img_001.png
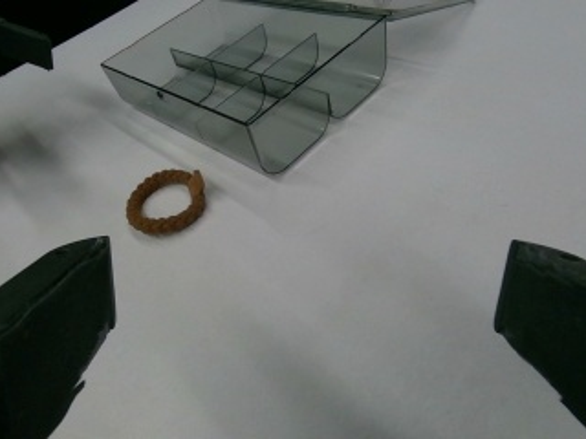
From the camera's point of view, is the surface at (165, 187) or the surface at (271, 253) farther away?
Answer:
surface at (165, 187)
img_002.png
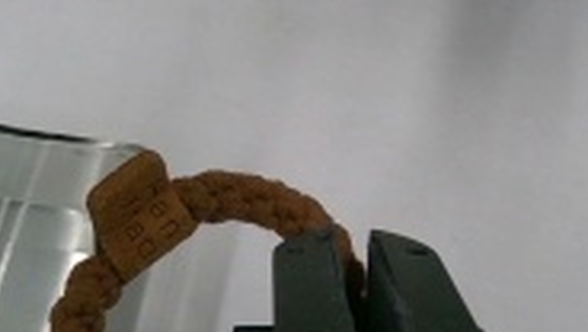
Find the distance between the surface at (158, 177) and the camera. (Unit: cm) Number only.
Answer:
8.9
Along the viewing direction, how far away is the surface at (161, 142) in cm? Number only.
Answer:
22.5
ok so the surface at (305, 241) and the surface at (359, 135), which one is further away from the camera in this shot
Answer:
surface at (359, 135)
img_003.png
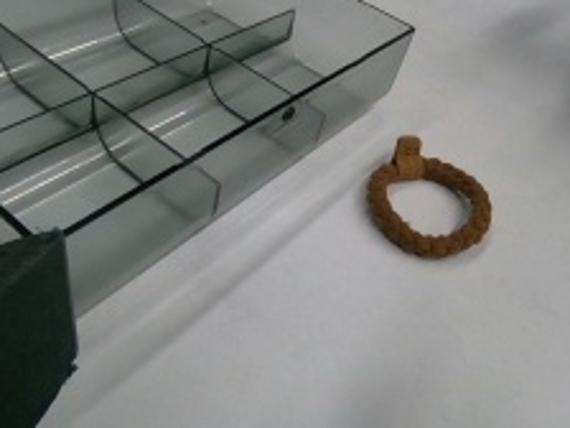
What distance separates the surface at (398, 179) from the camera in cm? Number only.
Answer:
23.3
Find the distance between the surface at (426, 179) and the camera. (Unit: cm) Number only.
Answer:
23.8
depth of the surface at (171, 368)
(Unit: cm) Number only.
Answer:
15.7
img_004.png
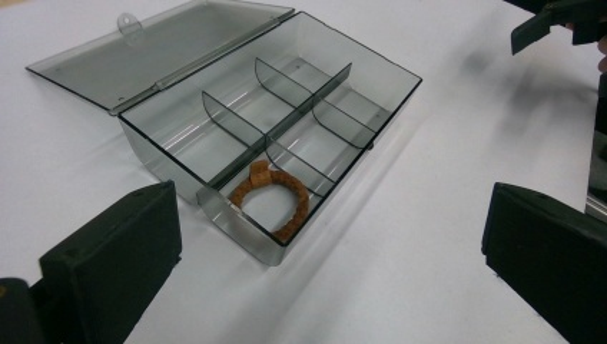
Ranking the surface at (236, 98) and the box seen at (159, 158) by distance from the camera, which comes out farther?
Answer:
surface at (236, 98)
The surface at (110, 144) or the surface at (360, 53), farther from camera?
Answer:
surface at (360, 53)
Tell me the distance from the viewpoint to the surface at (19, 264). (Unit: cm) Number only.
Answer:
16.3
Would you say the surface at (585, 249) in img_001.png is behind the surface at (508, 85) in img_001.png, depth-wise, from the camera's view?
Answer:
No
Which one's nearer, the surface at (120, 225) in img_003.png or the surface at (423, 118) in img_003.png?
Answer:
surface at (120, 225) in img_003.png
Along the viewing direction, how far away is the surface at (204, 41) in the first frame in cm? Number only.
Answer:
36.6
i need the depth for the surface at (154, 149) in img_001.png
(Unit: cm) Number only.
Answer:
29.0
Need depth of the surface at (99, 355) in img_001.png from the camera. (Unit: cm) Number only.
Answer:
18.5
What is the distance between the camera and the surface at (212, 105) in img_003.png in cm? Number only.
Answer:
24.1
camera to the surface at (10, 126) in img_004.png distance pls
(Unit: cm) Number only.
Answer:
20.7
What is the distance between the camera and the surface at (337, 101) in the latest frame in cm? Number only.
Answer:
28.0
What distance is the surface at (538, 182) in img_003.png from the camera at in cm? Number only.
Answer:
25.4
